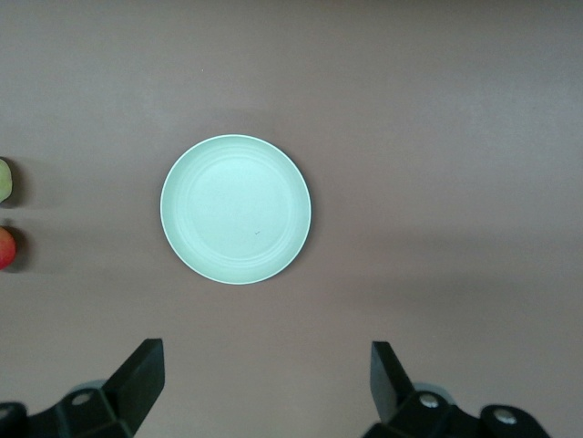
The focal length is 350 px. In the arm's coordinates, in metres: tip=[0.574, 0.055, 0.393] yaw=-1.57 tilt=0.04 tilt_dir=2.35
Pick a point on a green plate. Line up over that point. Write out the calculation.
Green plate: pixel (235, 209)
Spot straight below the gripper: (291, 223)
Offset right in the picture ≈ -0.086 m
Offset up in the picture ≈ 0.021 m
Picture right, in the arm's axes = (cos(yaw), sin(yaw)) = (cos(-1.57), sin(-1.57)) = (0.001, -1.000)
Picture up, in the arm's axes = (-sin(yaw), cos(yaw)) = (1.000, 0.001)
Move = offset right × picture right + offset up × picture up = -0.086 × (0.001, -1.000) + 0.021 × (1.000, 0.001) = (0.021, 0.086) m
Target = tip + move = (0.574, 0.055) + (0.021, 0.086) = (0.595, 0.141) m
Distance to move = √(0.021² + 0.086²) = 0.089 m
Lined up before moving (within 0.02 m)? 0.089 ≥ 0.02, so no
